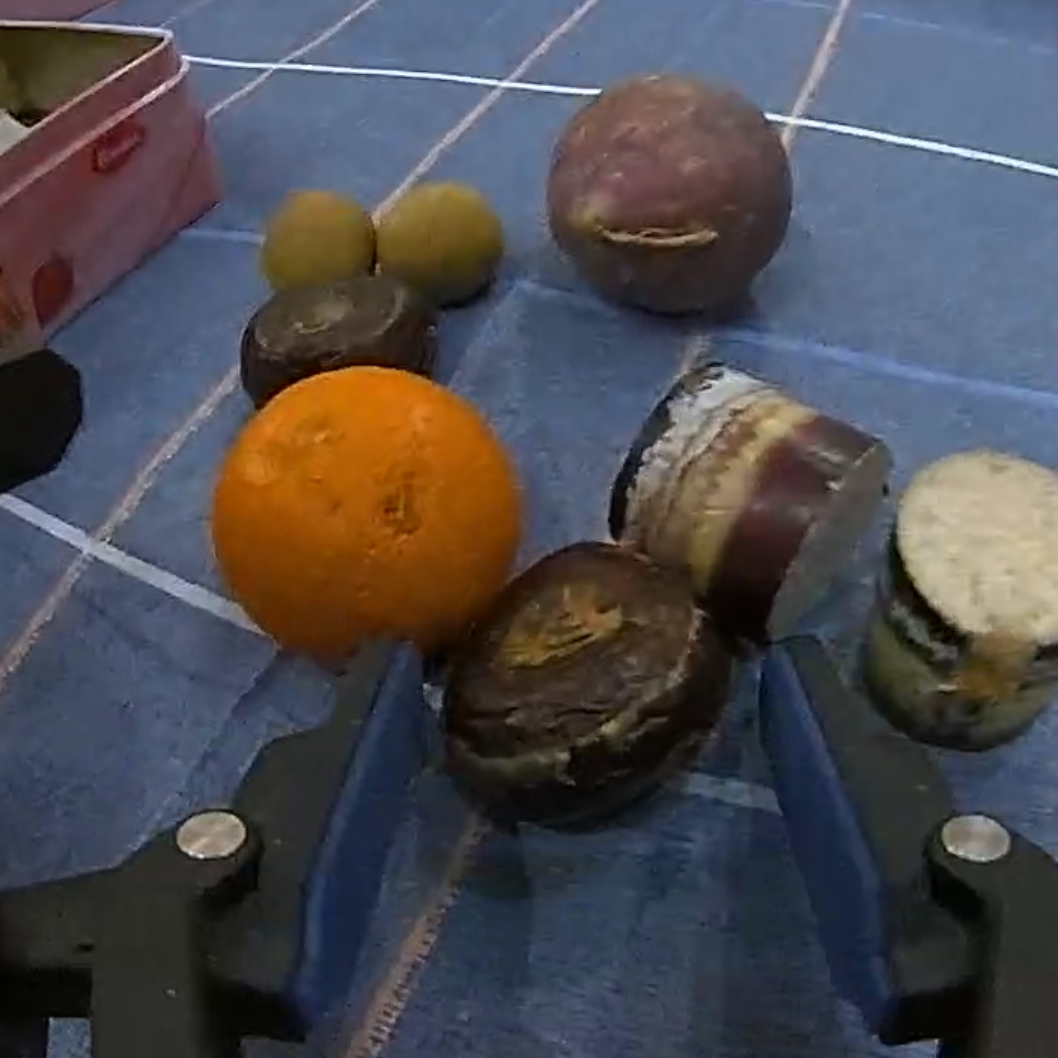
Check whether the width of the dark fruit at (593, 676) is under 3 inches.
yes
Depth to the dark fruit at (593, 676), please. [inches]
4.2 inches
